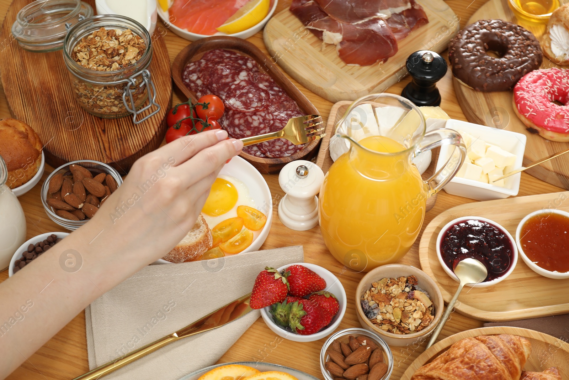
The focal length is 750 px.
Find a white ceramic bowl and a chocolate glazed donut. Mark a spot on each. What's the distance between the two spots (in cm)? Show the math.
White ceramic bowl: at (255, 193), depth ~ 74.2 cm
Chocolate glazed donut: at (488, 65), depth ~ 79.9 cm
Difference across the image ~ 28.1 cm
Depth difference = 79.9 - 74.2 = 5.7 cm
Straight-line distance = sqrt(difference across the image**2 + depth difference**2) = sqrt(28.1**2 + 5.7**2) = 28.7 cm
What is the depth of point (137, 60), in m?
0.73
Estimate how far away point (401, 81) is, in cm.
84.4
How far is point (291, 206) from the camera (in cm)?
71.7
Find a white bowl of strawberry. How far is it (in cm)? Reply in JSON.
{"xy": [299, 301], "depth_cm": 64.0}
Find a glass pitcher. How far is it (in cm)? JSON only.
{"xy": [381, 182], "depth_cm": 61.2}
